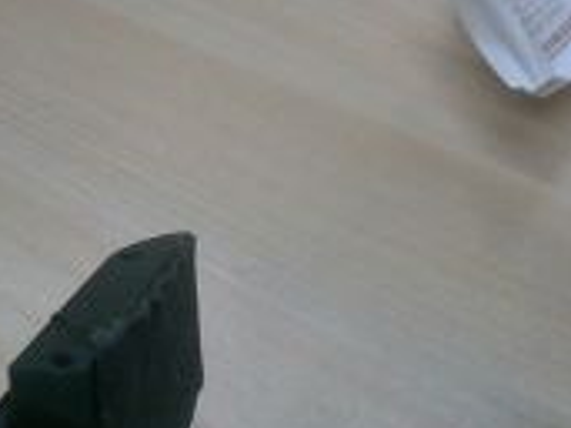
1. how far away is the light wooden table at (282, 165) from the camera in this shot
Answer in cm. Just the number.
15.8
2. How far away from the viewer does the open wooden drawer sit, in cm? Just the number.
no open wooden drawer in this image
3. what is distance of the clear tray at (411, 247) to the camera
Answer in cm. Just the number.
clear tray not found
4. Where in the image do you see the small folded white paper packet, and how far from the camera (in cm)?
(545, 15), 16.2 cm
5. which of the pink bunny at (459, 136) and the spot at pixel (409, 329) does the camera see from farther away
not in view
